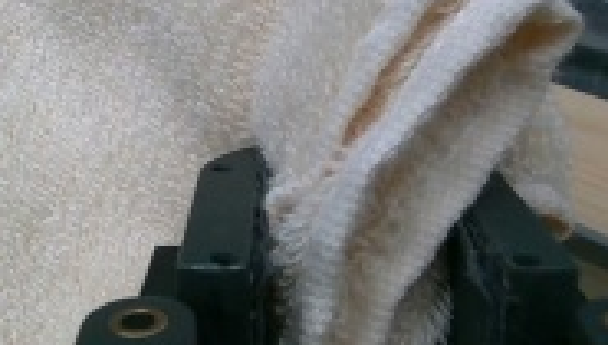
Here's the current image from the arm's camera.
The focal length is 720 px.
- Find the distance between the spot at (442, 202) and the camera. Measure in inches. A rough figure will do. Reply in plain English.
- Somewhere near 3 inches.
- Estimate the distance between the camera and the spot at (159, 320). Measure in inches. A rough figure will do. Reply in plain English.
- Approximately 3 inches.
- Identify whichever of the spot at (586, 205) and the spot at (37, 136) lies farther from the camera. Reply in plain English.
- The spot at (586, 205) is the farther one.
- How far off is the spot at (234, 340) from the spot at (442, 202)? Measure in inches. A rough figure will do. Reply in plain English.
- I get 1 inch.
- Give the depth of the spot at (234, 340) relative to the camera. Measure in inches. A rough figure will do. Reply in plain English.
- It's 3 inches away.
